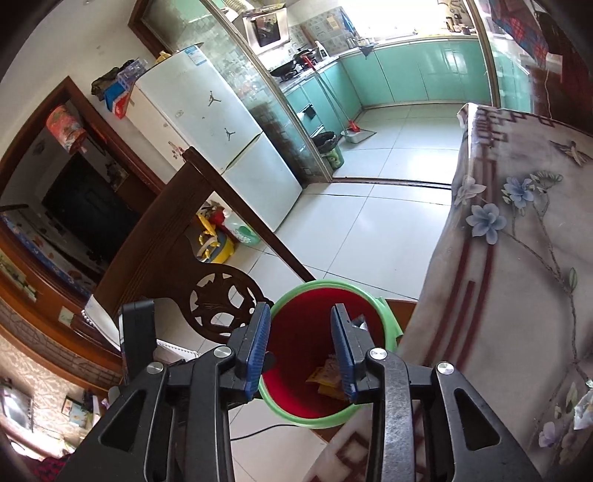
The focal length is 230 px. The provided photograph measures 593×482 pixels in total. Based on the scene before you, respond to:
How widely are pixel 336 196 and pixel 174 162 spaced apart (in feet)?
4.030

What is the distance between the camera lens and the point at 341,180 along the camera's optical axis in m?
1.667

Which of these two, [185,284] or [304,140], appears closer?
[185,284]

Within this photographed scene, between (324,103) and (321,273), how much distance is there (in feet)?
5.094

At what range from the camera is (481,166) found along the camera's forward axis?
0.257 meters

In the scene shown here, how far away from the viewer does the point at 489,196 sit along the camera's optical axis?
227 millimetres

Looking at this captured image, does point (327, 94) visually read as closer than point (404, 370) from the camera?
No

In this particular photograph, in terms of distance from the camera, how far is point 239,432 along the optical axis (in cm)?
88.8

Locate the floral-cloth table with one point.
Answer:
(519, 260)

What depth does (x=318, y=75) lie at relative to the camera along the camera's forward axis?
1540 mm

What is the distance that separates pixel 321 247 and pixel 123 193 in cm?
232.5

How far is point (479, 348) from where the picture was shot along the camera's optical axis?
153 millimetres

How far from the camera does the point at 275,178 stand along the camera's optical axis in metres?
1.595

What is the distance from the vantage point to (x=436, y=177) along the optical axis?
1214 mm

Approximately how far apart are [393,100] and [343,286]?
255.8 centimetres

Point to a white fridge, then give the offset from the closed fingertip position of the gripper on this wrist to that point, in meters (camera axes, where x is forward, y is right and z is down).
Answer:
(222, 137), offset (1.105, -0.459, -0.730)

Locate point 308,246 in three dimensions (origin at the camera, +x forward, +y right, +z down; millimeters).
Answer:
(1438, 70, -23)

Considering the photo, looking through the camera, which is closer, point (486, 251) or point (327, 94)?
point (486, 251)

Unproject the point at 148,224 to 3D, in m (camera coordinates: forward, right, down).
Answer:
(0.346, -0.268, -0.047)
